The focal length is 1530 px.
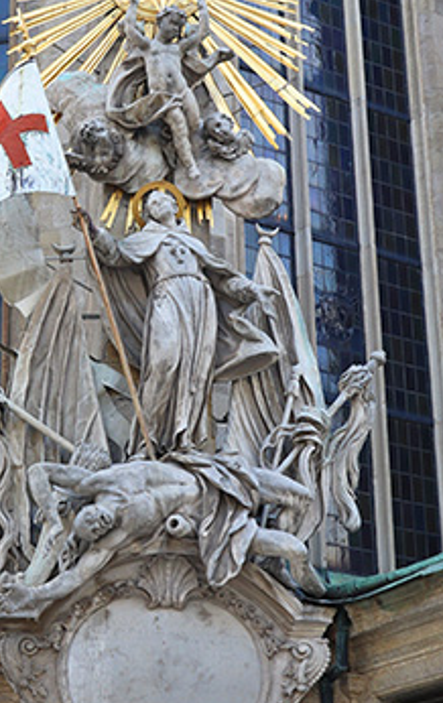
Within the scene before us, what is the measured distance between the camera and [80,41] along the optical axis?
11717 mm

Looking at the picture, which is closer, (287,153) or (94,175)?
(94,175)

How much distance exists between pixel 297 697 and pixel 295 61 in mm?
7516

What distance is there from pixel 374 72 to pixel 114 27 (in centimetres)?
434

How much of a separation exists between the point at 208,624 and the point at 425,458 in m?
5.39

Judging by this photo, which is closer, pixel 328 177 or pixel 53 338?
pixel 53 338

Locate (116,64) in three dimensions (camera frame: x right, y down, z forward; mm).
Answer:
(-709, -1919, 10602)

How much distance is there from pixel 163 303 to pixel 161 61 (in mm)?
1850

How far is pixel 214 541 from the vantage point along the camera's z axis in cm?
866

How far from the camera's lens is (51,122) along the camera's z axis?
971cm

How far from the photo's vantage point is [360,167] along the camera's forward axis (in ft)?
47.5

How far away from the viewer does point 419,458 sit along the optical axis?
1367cm

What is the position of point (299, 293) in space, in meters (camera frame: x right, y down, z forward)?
(0.68, -0.49, 13.56)

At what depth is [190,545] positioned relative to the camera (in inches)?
342

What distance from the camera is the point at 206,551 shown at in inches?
339

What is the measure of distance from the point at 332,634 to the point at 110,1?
4.95 meters

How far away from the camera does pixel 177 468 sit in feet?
29.1

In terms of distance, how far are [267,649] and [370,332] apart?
18.3 feet

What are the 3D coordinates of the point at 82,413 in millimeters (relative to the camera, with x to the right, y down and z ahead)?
(-876, 388, 9657)

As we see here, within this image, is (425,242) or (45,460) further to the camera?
(425,242)

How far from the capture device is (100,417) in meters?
9.53
